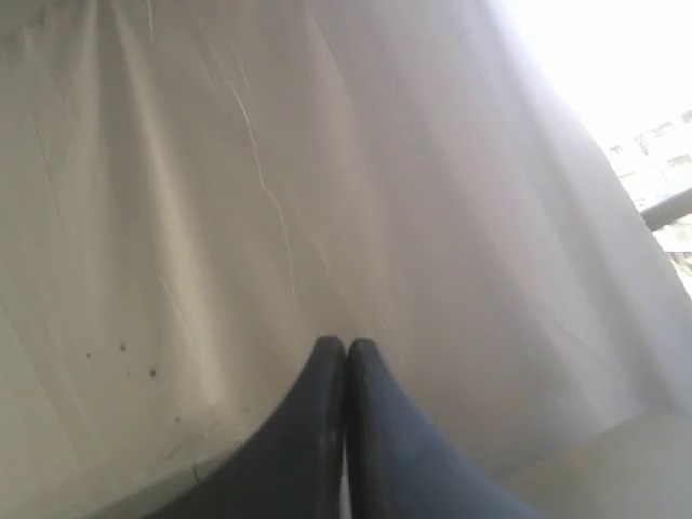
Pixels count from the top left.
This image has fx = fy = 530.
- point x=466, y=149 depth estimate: 793mm
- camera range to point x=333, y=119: 807mm
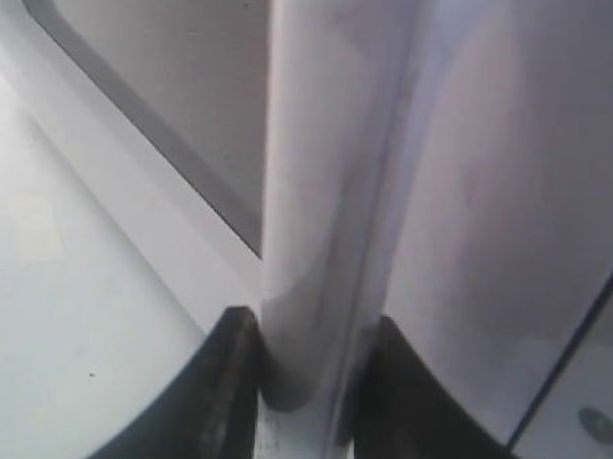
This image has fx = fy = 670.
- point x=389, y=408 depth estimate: 88mm
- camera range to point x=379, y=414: 85mm
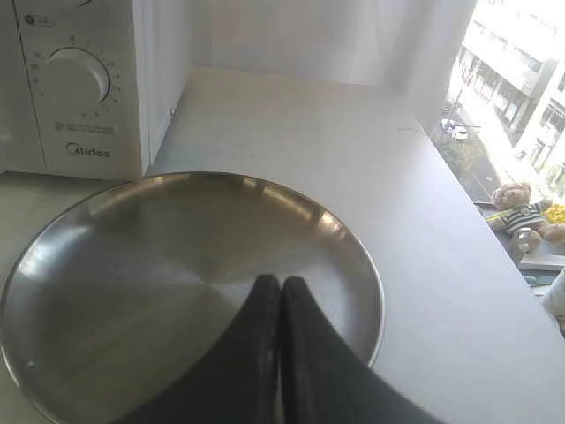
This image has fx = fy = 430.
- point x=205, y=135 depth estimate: 533mm
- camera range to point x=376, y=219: 424mm
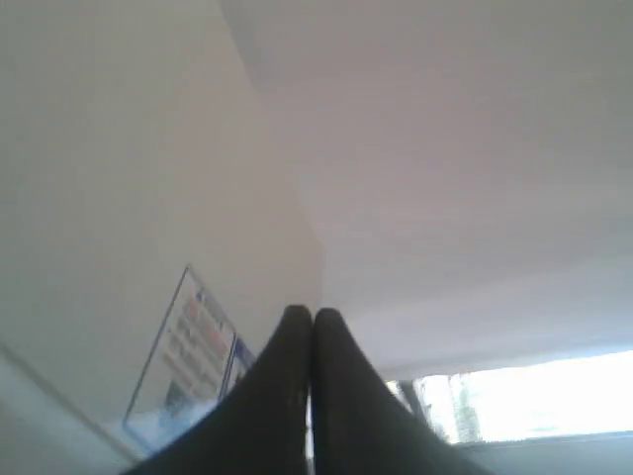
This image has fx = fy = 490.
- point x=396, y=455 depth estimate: 63mm
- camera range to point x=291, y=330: 102mm
